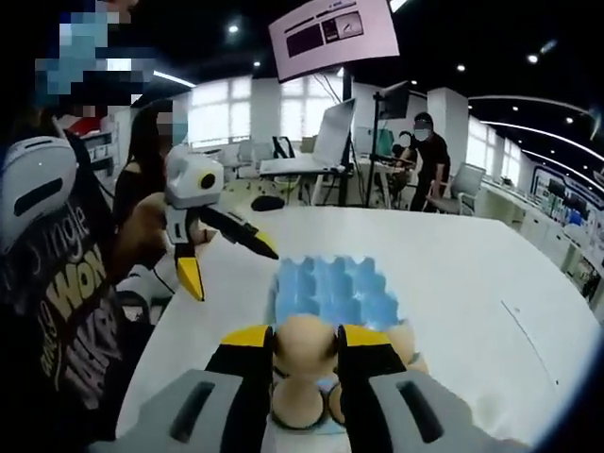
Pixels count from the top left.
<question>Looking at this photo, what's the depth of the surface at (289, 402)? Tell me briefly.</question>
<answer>Looking through the camera, the surface at (289, 402) is about 11 cm away.</answer>
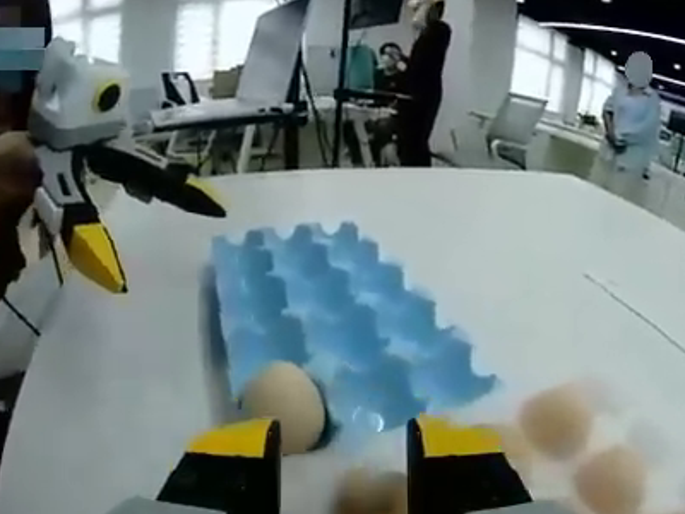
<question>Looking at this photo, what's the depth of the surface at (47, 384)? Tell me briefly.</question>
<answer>Looking through the camera, the surface at (47, 384) is about 18 cm away.</answer>
